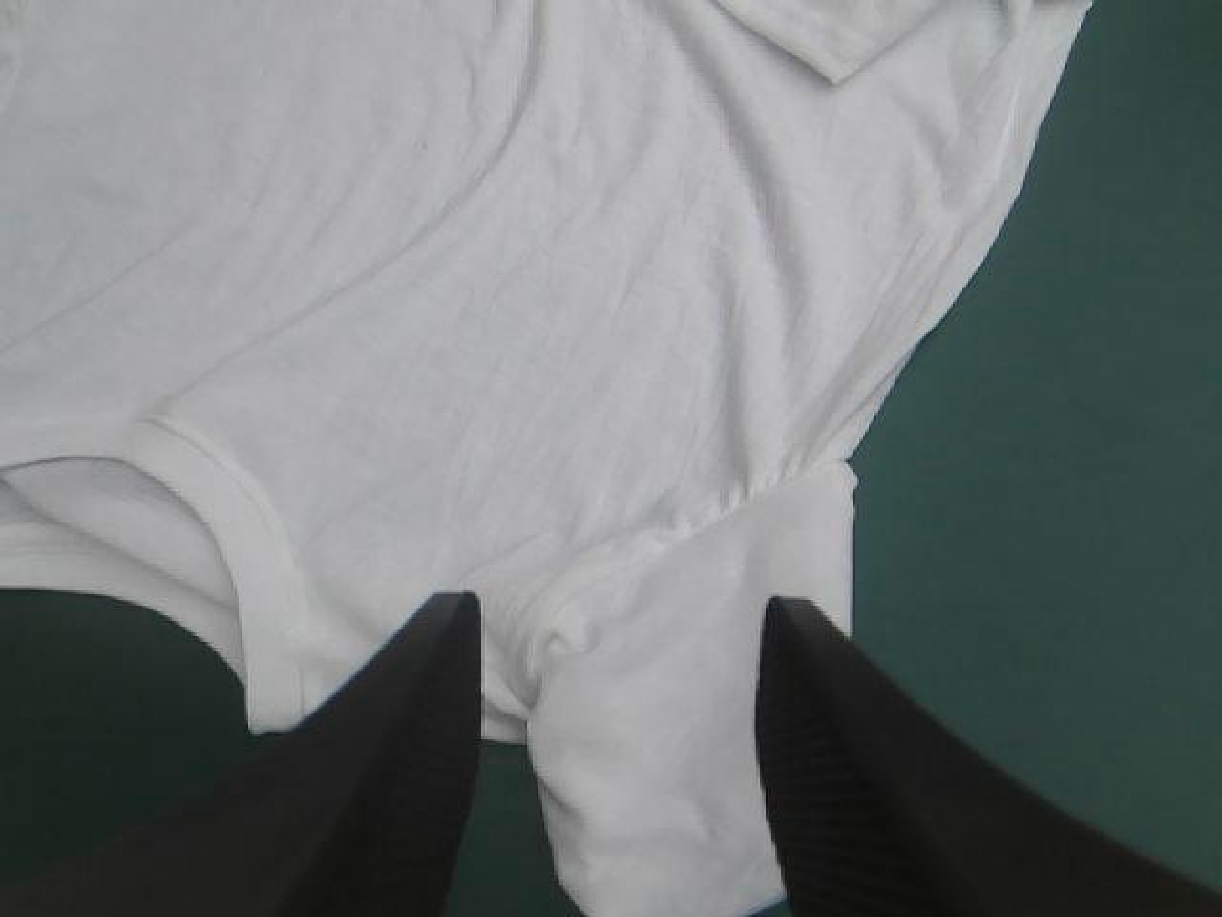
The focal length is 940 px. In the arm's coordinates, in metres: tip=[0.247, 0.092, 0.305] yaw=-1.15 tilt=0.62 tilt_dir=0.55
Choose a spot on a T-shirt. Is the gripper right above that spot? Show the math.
T-shirt: at (480, 251)
Going straight down, the gripper lands at: (664, 663)
Offset right in the picture ≈ -0.075 m
Offset up in the picture ≈ 0.162 m
Picture right, in the arm's axes = (cos(yaw), sin(yaw)) = (cos(-1.15), sin(-1.15)) = (0.408, -0.913)
Picture up, in the arm's axes = (-sin(yaw), cos(yaw)) = (0.913, 0.408)
Move = offset right * picture right + offset up * picture up = -0.075 * (0.408, -0.913) + 0.162 * (0.913, 0.408) = (0.117, 0.135) m
Goal = tip + move = (0.247, 0.092) + (0.117, 0.135) = (0.364, 0.227) m
Length of the move = sqrt(0.117^2 + 0.135^2) = 0.179 m
Lined up (within 0.02 m)? 0.179 >= 0.02, so no
